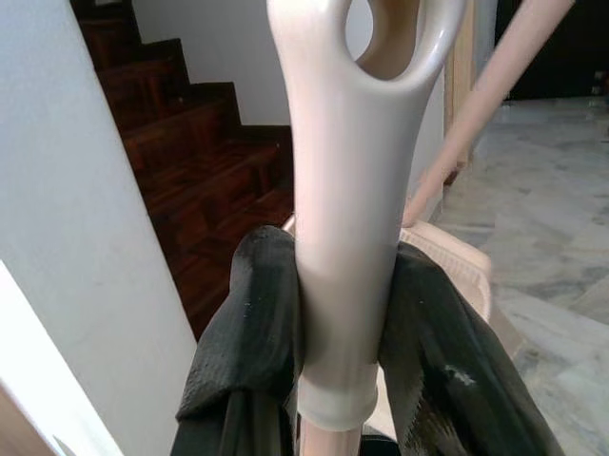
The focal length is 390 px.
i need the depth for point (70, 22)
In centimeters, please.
34.0
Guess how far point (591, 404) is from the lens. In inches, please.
35.5
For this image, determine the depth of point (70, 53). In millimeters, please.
343
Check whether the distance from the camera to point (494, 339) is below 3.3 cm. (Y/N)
N
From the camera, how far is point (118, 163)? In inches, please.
15.6
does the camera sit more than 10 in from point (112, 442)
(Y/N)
Y
